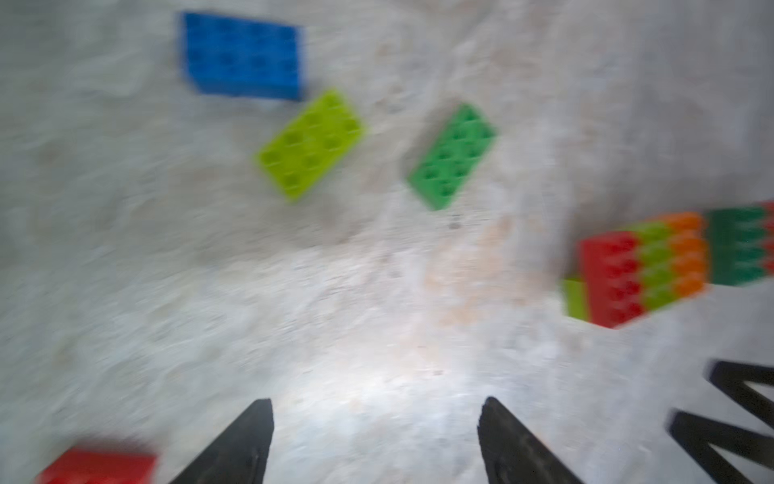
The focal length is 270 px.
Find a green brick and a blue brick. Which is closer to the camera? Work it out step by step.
Green brick: pixel (439, 175), depth ≈ 18.1 cm
Blue brick: pixel (240, 56), depth ≈ 14.9 cm
Compare the depths: 14.9 < 18.1
Closer to the camera: blue brick
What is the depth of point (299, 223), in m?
0.179
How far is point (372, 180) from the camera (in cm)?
18.9
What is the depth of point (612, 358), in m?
0.250
